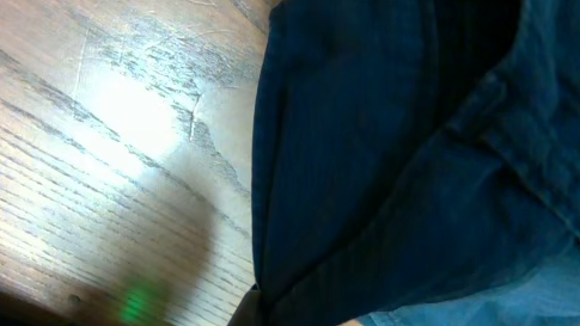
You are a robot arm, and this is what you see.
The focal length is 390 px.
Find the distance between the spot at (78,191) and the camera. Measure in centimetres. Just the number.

18.5

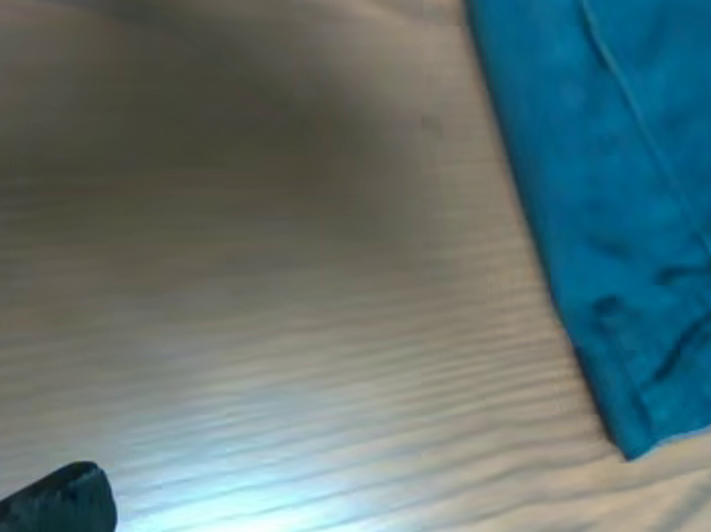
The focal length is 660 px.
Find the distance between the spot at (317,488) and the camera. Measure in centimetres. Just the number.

19.5

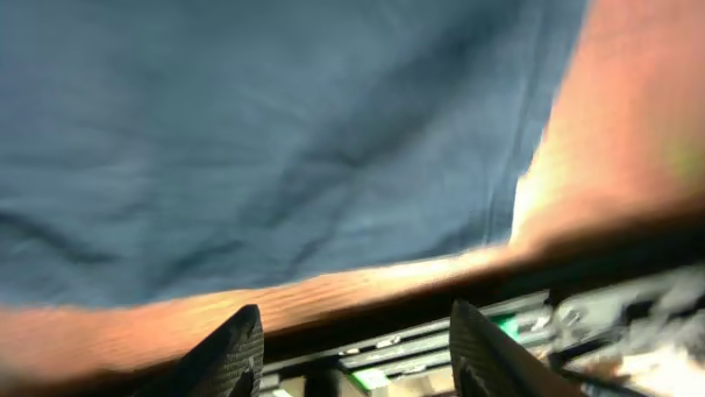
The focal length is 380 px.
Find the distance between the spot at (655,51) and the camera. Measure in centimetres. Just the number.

13.3

